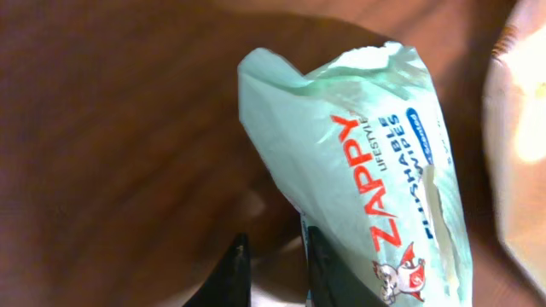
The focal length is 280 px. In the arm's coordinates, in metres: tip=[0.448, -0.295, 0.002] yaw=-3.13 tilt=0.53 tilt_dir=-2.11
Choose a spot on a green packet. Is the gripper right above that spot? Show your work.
Green packet: pixel (344, 124)
Where the gripper would land: (264, 247)
Offset right in the image ≈ 0.013 m
Offset up in the image ≈ 0.043 m
Image right, in the arm's axes = (cos(yaw), sin(yaw)) = (cos(-3.13), sin(-3.13)) = (-1.000, -0.012)
Image up, in the arm's axes = (-sin(yaw), cos(yaw)) = (0.012, -1.000)
Move = offset right · image right + offset up · image up = 0.013 · (-1.000, -0.012) + 0.043 · (0.012, -1.000) = (-0.012, -0.043) m
Target = tip + move = (0.448, -0.295) + (-0.012, -0.043) = (0.436, -0.338) m
Length of the move = √((-0.012)² + (-0.043)²) = 0.045 m
Lined up (within 0.02 m)? 0.045 ≥ 0.02, so no
